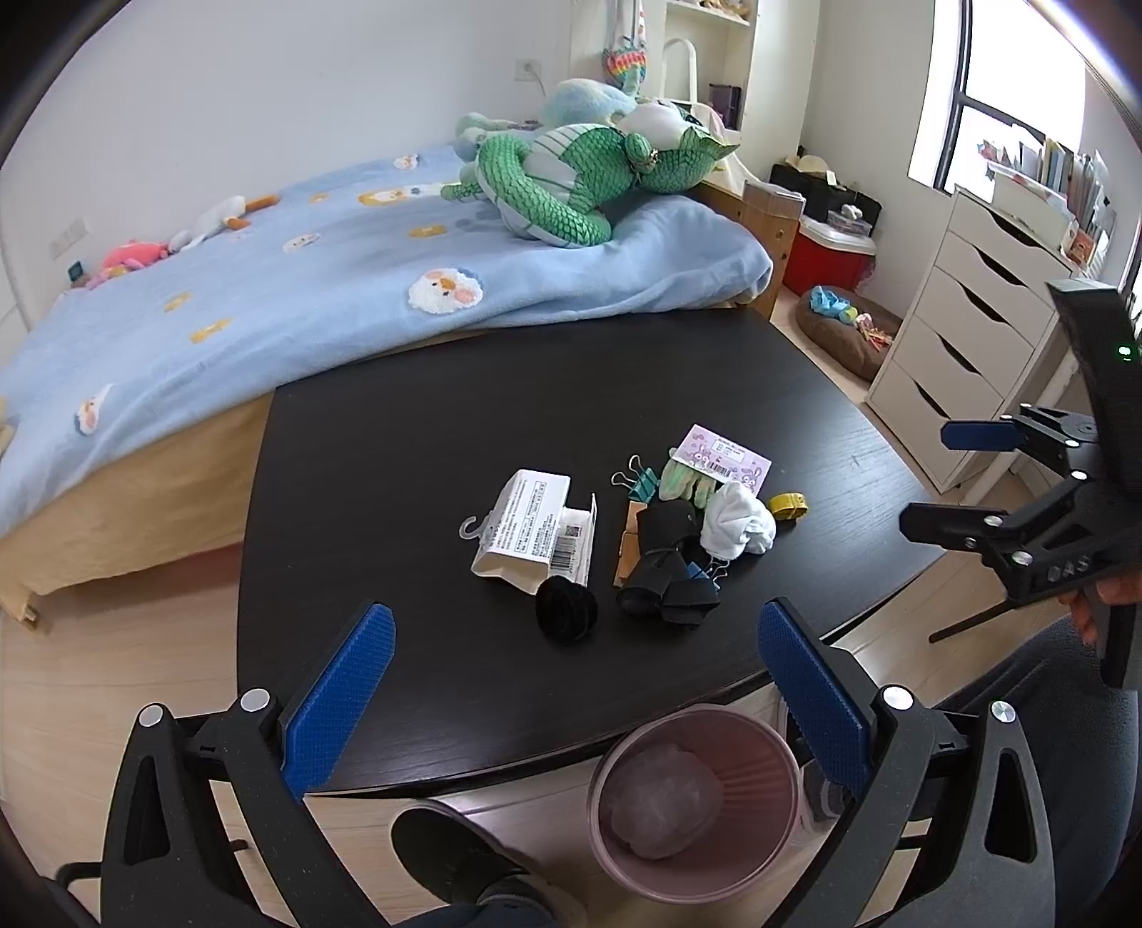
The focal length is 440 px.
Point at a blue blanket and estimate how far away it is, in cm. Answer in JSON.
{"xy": [362, 265], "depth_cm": 51.4}
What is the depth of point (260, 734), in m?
0.055
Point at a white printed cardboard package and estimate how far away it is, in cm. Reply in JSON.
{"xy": [533, 540], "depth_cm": 24.1}
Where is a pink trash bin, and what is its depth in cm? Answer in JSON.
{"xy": [747, 755], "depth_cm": 39.1}
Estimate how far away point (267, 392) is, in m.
0.385
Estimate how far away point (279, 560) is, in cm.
26.2
